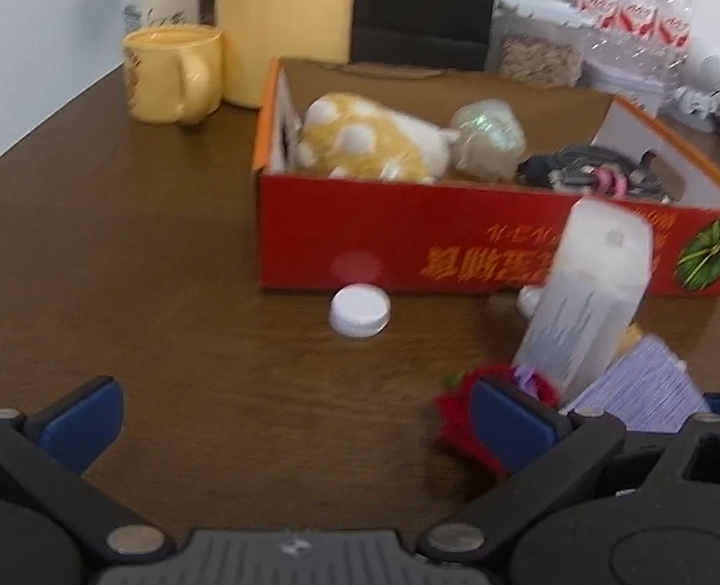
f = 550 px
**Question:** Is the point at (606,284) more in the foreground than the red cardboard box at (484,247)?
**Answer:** Yes.

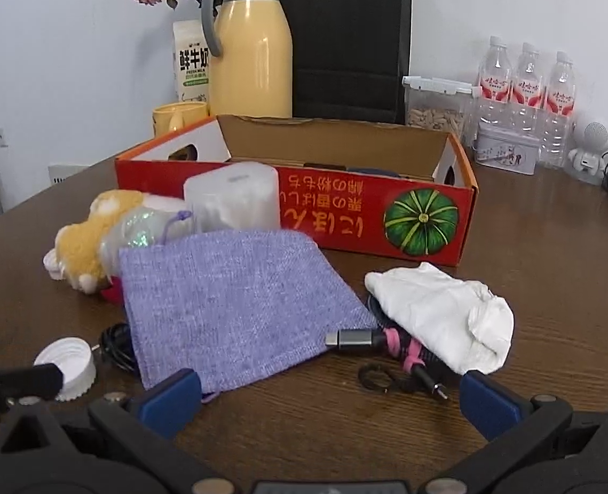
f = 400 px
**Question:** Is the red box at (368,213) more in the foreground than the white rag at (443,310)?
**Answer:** No.

